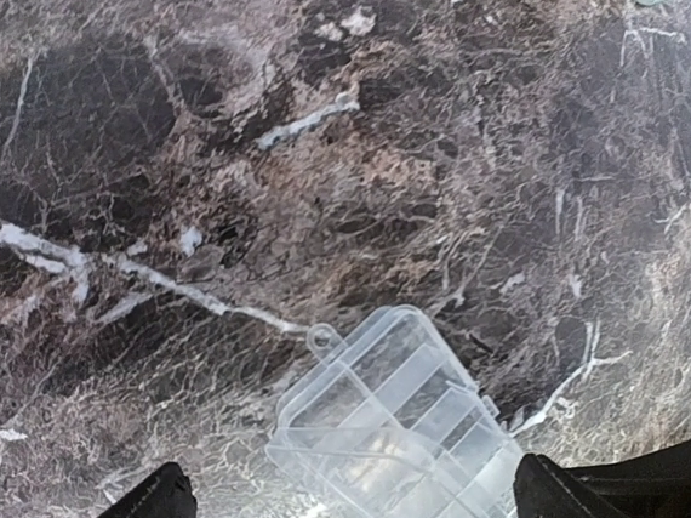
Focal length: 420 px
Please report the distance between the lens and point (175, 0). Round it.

about 13cm

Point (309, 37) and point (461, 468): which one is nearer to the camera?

point (309, 37)

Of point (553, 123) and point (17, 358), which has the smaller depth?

point (17, 358)

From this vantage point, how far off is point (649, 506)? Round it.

about 12cm

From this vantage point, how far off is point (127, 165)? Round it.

about 12cm

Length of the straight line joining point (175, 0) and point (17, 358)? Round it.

about 14cm

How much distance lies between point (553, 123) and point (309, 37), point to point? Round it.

about 13cm

